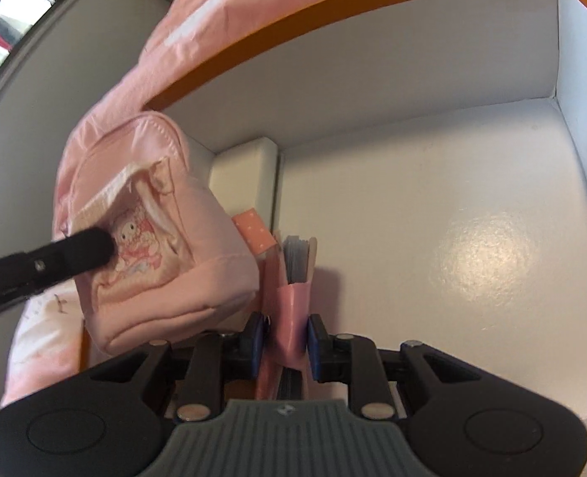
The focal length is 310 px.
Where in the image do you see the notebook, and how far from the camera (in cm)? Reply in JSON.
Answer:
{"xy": [292, 297], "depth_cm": 13.3}

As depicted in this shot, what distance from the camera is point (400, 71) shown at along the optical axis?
0.169 meters

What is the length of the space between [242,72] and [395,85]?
10.0 centimetres

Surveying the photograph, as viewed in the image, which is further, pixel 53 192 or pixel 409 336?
pixel 53 192

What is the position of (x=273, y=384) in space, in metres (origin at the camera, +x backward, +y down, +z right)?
(-0.119, 0.060, -0.008)

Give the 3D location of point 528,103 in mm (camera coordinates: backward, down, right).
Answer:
(-160, -97, 166)

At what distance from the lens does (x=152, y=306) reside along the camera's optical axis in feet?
0.366

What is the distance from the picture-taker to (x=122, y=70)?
4.074 feet

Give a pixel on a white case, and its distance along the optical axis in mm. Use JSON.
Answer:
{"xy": [246, 175], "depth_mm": 244}

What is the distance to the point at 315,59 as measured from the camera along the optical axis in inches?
6.67

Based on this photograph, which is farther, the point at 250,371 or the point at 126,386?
the point at 250,371

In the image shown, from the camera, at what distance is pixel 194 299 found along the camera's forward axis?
0.110 metres

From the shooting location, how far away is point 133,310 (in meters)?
0.113

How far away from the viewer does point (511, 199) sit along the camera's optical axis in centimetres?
15.8

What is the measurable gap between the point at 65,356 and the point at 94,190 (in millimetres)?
181

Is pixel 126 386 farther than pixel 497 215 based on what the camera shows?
No

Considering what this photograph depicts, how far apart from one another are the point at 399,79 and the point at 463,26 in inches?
2.35

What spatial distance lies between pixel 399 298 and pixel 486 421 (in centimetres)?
13.7

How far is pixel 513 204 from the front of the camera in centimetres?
15.6
